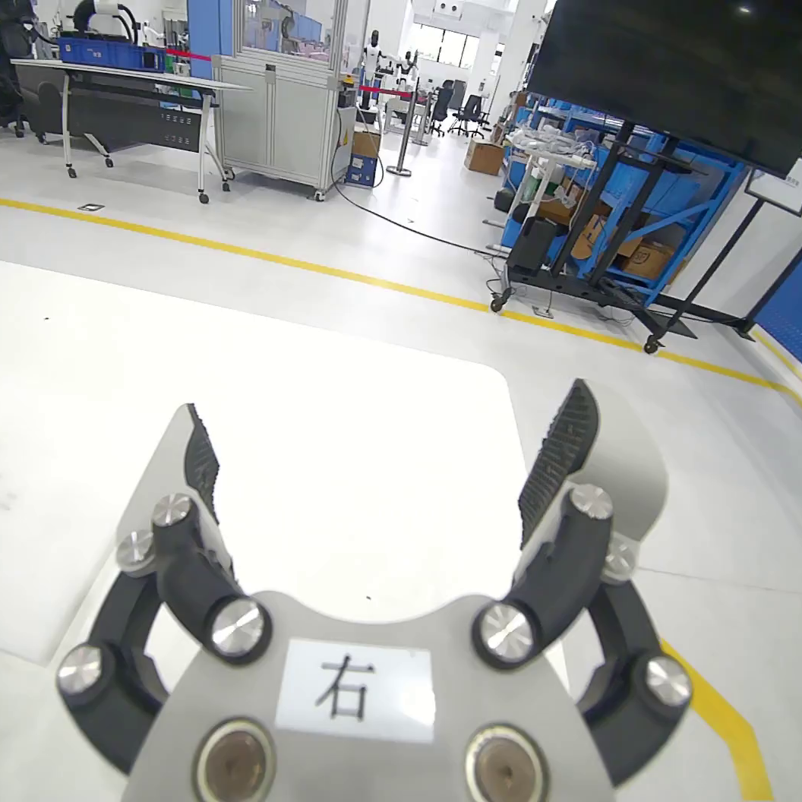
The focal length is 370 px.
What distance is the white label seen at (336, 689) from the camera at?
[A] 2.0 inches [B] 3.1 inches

A

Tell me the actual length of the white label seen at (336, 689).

0.9 inches.

